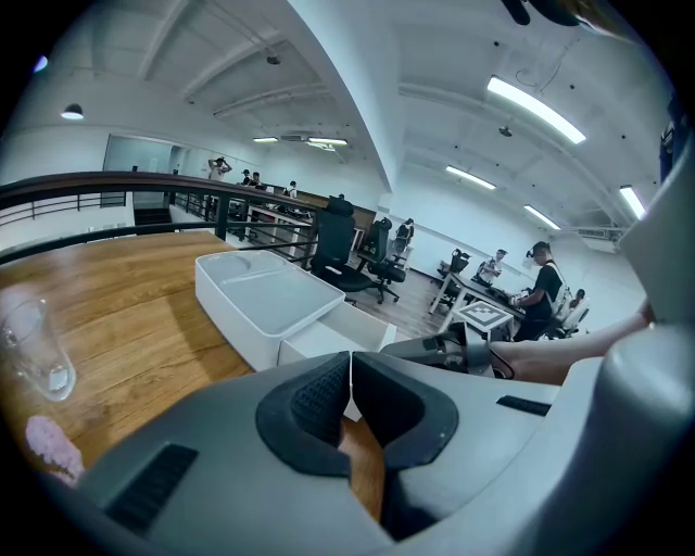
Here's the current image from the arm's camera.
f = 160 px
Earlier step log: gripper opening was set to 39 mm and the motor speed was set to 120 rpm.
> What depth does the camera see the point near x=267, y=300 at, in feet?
0.8
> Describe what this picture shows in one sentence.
A gripper is held over a wooden table with a white box, a clear cup and a crumpled pink item, in a large white room where several people are working at desks.
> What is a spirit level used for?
A spirit level is used to check whether a surface is perfectly horizontal or vertical.
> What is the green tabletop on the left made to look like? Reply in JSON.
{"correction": "The tabletop is brown, not green", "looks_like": "wood"}
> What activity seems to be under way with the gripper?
Handling items on a table
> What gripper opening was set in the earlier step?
The gripper opening was set to 39 mm.
